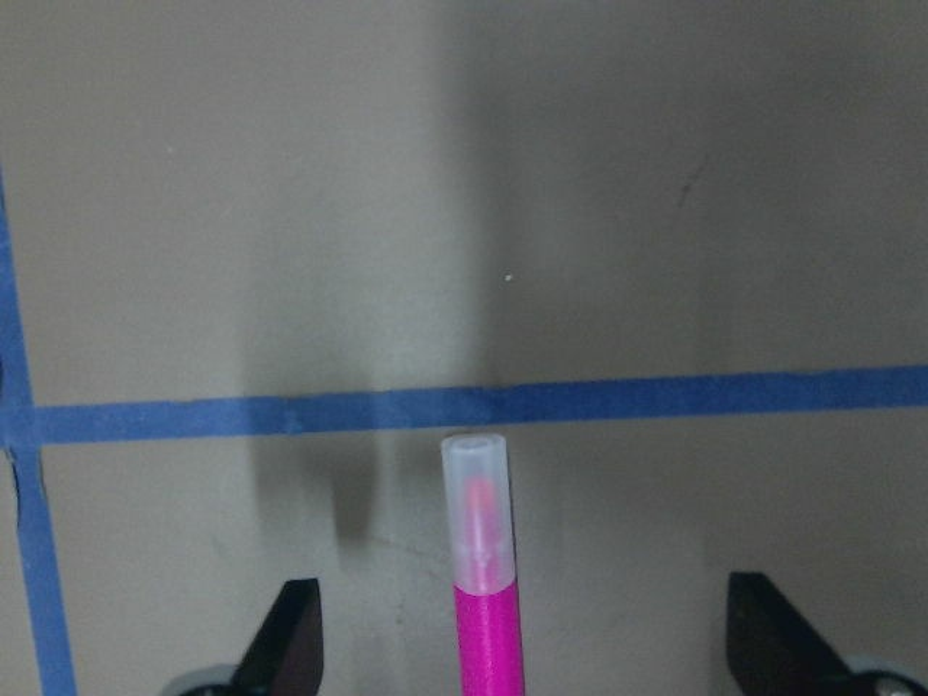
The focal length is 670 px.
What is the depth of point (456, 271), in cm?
16.5
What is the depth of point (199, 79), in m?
0.162
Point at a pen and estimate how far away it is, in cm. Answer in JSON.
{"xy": [471, 457], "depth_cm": 16.2}
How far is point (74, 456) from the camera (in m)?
0.176
